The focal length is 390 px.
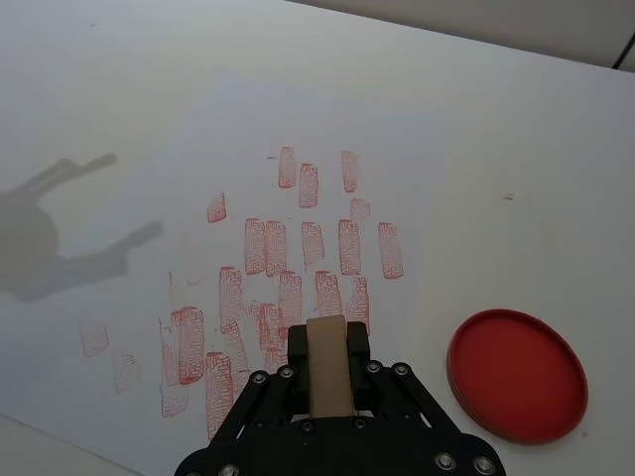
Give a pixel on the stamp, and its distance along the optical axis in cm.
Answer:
(327, 381), 15.0 cm

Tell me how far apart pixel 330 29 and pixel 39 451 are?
1.195 ft

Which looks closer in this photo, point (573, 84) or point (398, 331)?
point (398, 331)

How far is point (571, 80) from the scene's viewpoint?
0.316 m

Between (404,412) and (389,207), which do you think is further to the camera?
(389,207)

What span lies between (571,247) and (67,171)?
33.9cm

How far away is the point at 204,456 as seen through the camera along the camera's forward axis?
0.102 m

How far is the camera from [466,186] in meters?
0.264

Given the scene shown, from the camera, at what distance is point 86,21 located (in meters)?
0.344

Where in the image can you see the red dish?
(516, 375)

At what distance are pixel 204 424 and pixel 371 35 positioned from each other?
32.7cm

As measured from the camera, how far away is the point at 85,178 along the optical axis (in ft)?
0.877

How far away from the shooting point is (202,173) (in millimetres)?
273

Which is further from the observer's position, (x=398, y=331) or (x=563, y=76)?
(x=563, y=76)

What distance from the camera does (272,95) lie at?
1.002ft

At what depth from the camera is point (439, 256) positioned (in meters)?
0.242

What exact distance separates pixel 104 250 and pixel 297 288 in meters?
0.125

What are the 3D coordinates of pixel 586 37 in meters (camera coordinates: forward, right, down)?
(0.372, 0.258, -0.194)

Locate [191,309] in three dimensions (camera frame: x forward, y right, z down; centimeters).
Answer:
(23.1, -7.6, 4.3)
